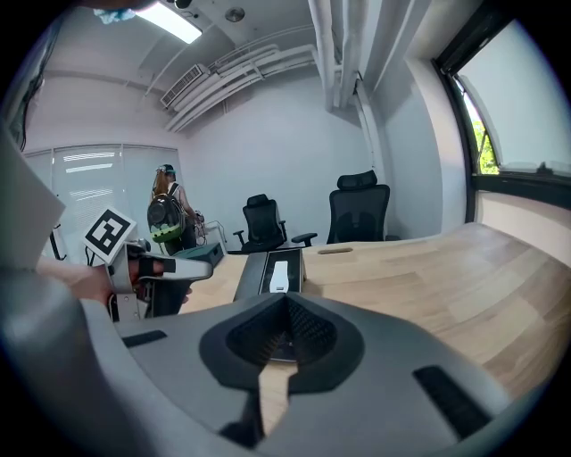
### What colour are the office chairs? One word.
Black

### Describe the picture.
A gripper's wide-angle camera looks across a wooden desk with a dark box on it, with two office chairs and a person wearing a backpack in the background.

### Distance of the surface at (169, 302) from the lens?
Approximately 15.4 centimetres.

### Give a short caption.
Gripper over an office desk

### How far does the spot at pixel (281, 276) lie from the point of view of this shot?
22.2 centimetres or so.

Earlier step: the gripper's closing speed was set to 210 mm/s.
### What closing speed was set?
The closing speed was set to 210 mm/s.

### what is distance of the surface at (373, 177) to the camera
Estimated at 91.0 centimetres.

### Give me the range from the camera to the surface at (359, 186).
101.4 centimetres.

